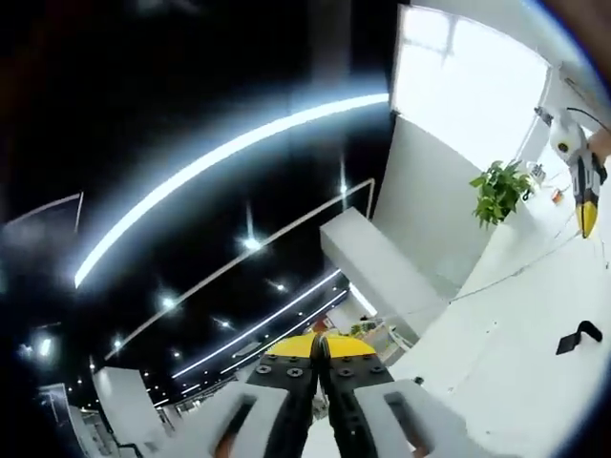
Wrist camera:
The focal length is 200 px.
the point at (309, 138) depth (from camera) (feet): 7
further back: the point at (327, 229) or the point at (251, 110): point at (327, 229)
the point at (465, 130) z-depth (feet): 5
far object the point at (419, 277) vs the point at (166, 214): point at (419, 277)
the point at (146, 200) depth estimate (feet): 5
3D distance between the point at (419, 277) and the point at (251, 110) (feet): 10
